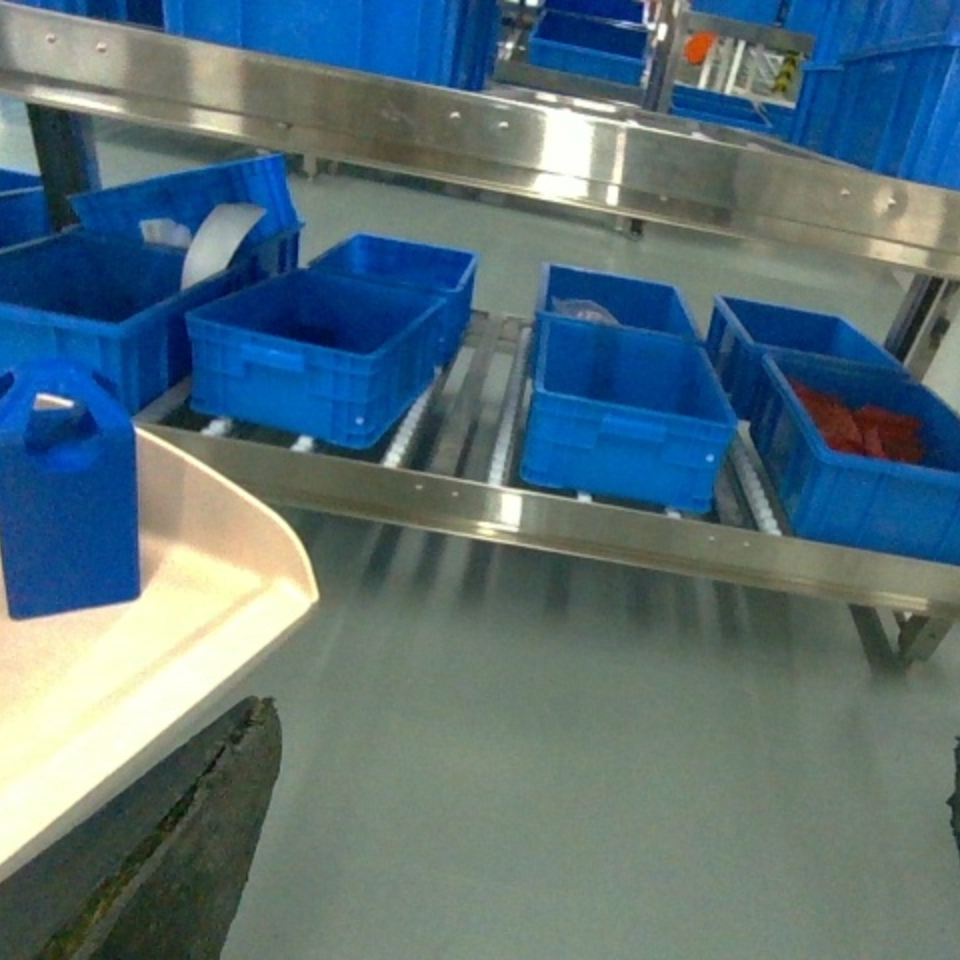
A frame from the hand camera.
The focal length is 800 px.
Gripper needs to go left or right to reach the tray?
Left.
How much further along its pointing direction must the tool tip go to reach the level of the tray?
0.102 m.
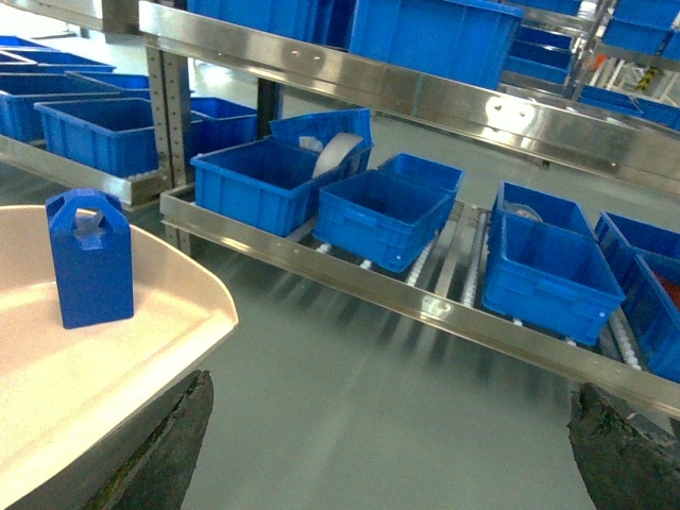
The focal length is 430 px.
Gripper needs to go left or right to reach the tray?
Left.
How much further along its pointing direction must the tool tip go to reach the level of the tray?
0.108 m.
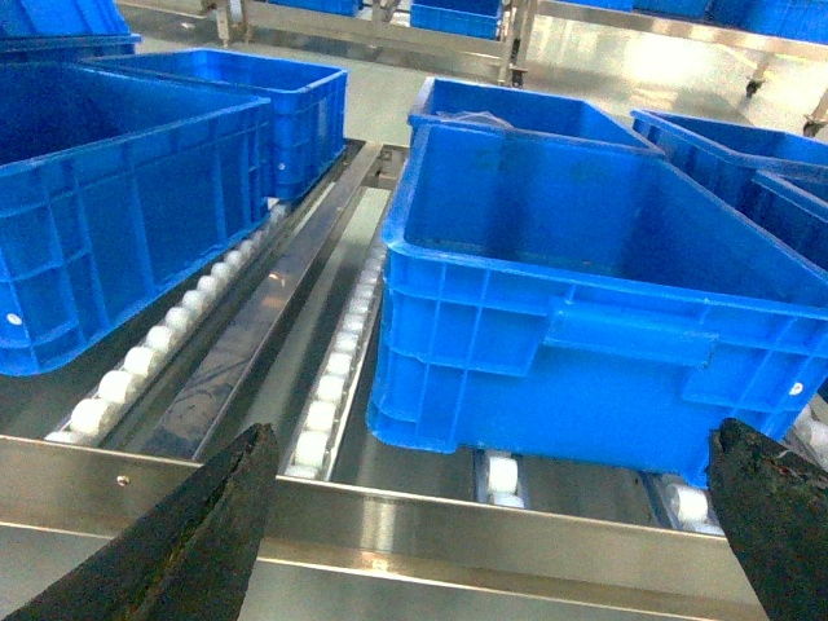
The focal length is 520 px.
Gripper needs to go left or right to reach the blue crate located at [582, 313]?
Right.
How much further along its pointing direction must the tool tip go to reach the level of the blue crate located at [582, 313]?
0.197 m.
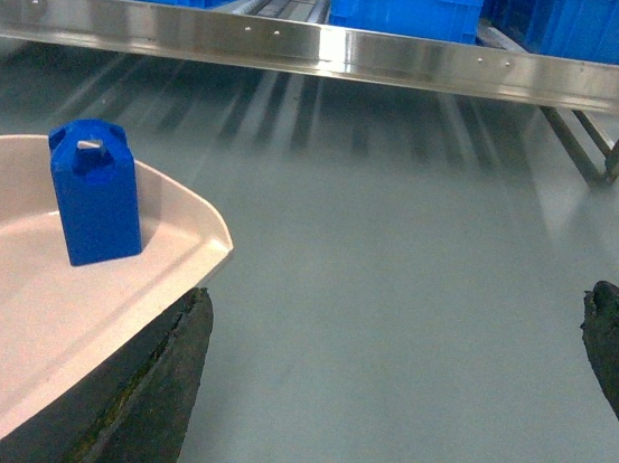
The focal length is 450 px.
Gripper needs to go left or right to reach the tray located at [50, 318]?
Left.
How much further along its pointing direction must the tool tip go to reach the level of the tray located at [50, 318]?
0.120 m.
